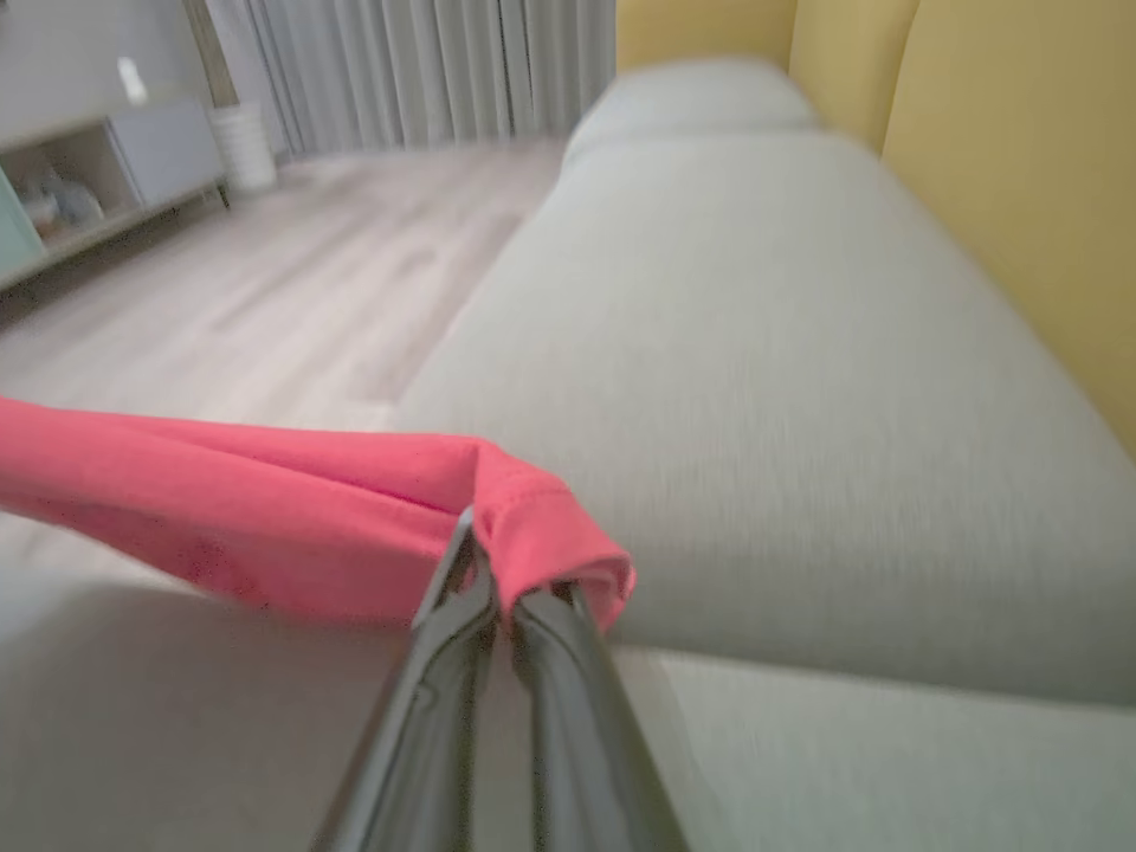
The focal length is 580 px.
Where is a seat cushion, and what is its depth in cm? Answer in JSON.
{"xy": [698, 96], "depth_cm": 143.7}
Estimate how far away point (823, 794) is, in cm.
21.4
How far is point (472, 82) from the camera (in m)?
2.995
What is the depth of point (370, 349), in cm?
136.5
